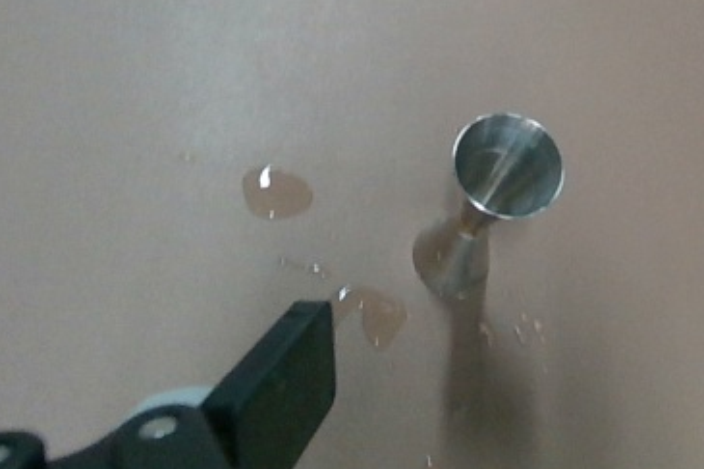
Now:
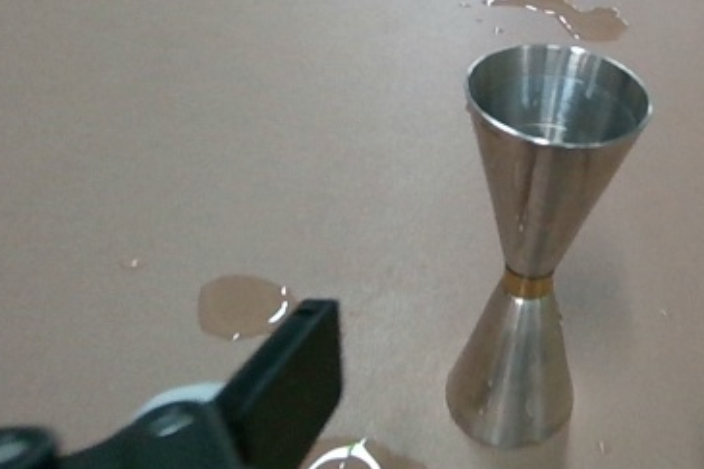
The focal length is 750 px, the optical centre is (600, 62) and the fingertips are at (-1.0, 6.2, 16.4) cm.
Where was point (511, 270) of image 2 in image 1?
[465, 223]
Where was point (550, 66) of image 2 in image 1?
[501, 142]
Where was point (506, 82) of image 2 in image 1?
[474, 154]
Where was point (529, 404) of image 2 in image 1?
[464, 271]
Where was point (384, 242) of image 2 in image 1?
[366, 138]
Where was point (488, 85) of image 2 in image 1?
[467, 151]
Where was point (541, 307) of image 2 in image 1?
[479, 237]
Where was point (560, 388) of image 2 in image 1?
[483, 262]
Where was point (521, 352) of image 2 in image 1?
[463, 253]
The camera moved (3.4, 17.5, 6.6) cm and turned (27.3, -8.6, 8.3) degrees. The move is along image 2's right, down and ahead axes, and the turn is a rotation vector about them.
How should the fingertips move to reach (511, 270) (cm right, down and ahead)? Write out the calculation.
In image 1: (465, 223)
Lens distortion: small
Without the rotation = (465, 223) rotated by (-27.3, 8.6, -8.3) degrees = (622, 687)
Parallax in y = 687 - 270 = 417 px
Pixels from centre = 687 - 62 = 625 px
Depth = (focal length · move down - pixels from centre · move ahead) / parallax = (750 · 17.5 - 625 · 6.6) / 417 = (13125 - 4125) / 417 = 9000 / 417 = 21.6 cm
Right of the camera = (x - centre x) · depth / focal length = (511 - 600) · 21.6 / 750 = -2.6 cm
Down from the camera = (y - centre y) · depth / focal length = (270 - 62) · 21.6 / 750 = 6.0 cm
From the fingertips = (right, down, depth) - fingertips = (-2.6, 6.0, 21.6) - (-1.0, 6.2, 16.4) = (-1.6, -0.2, 5.2) cm
Between the fingers? no
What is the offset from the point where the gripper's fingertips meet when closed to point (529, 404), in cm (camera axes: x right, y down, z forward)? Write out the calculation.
In image 1: (464, 271)
Lens distortion: small
Without the rotation = (464, 271) rotated by (-27.3, 8.6, -8.3) degrees = (628, 766)
Parallax in y = 766 - 404 = 362 px
Pixels from centre = 766 - 62 = 704 px
Depth = (focal length · move down - pixels from centre · move ahead) / parallax = (750 · 17.5 - 704 · 6.6) / 362 = (13125 - 4646.4) / 362 = 8478.6 / 362 = 23.4 cm
Right of the camera = (x - centre x) · depth / focal length = (529 - 600) · 23.4 / 750 = -2.2 cm
Down from the camera = (y - centre y) · depth / focal length = (404 - 62) · 23.4 / 750 = 10.7 cm
From the fingertips = (right, down, depth) - fingertips = (-2.2, 10.7, 23.4) - (-1.0, 6.2, 16.4) = (-1.2, 4.5, 7.0) cm
Between the fingers? no
